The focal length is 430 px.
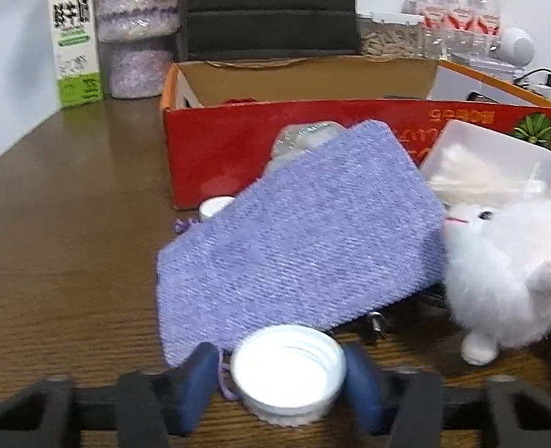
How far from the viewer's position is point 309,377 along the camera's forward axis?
143mm

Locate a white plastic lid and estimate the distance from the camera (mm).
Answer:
(287, 375), 145 mm

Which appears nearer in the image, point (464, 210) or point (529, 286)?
point (529, 286)

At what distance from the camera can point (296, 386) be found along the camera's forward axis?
0.141 m

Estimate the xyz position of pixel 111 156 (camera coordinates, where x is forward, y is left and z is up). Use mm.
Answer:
(402, 162, 68)

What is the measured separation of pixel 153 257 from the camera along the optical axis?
245 millimetres

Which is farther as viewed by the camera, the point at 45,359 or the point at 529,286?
the point at 45,359

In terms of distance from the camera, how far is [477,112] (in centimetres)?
28.8

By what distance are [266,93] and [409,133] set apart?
23.5 cm

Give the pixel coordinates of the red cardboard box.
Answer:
[226, 150]

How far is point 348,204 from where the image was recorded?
20.4cm

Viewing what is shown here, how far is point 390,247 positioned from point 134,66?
0.558m

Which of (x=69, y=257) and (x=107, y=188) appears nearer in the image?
(x=69, y=257)

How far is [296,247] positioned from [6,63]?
0.773m

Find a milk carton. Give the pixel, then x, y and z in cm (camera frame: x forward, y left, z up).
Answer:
[72, 40], at (58.1, 31.9, 29.2)

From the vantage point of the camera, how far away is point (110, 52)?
2.044 feet

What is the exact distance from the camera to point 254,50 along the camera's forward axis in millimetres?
610

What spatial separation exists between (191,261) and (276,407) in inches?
3.84

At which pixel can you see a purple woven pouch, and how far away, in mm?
(305, 257), 192 mm

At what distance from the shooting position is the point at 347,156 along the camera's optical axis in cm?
21.8

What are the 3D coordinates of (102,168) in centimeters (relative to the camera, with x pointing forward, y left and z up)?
(37.5, 15.9, 5.3)

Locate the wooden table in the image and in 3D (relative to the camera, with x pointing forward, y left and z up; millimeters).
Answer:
(13, 257), at (250, 175, -20)
